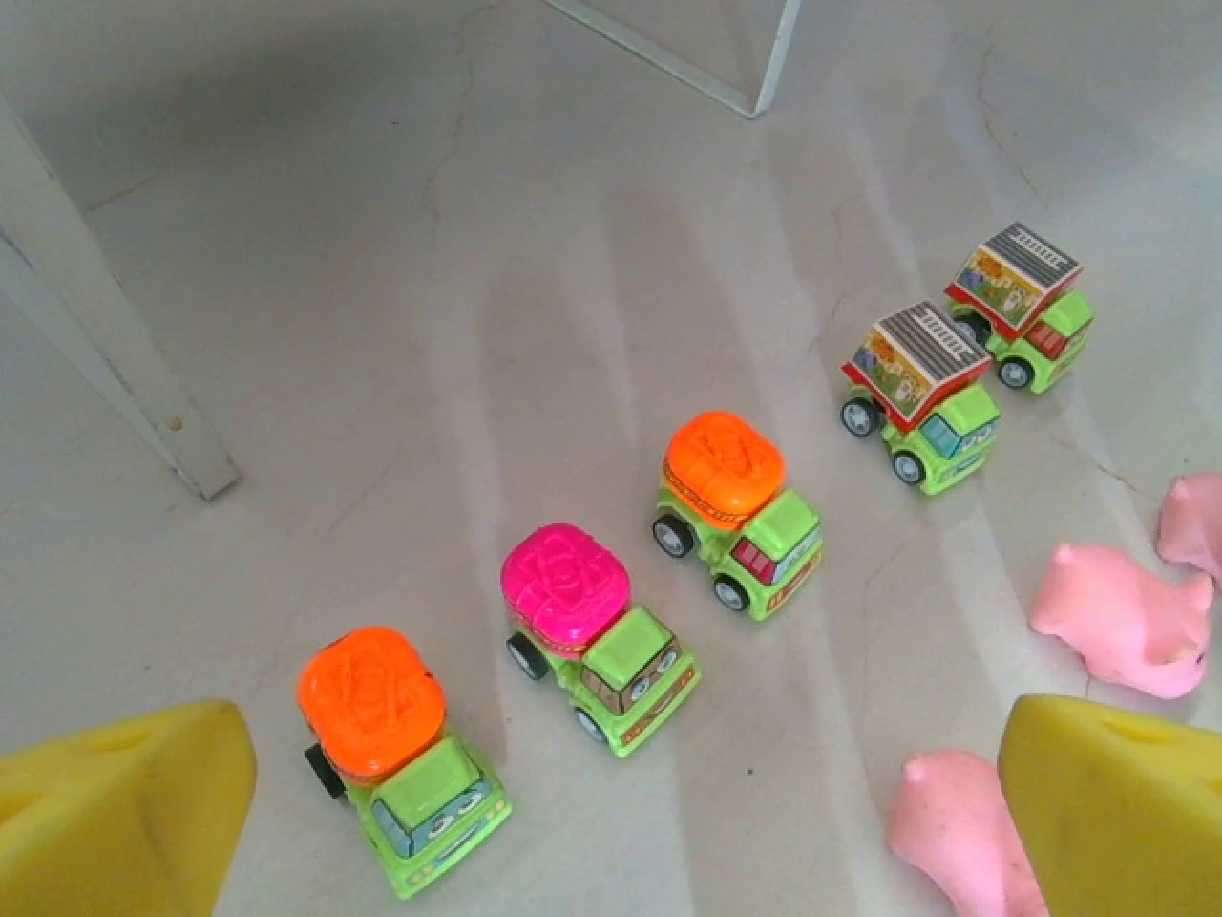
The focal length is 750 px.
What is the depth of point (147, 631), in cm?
18.9
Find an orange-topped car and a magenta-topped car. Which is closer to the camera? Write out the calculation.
Orange-topped car: pixel (392, 755), depth ≈ 14.8 cm
Magenta-topped car: pixel (592, 631), depth ≈ 17.0 cm
Depths: 14.8 < 17.0
Closer to the camera: orange-topped car
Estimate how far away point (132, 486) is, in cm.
21.1
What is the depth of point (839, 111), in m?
0.36
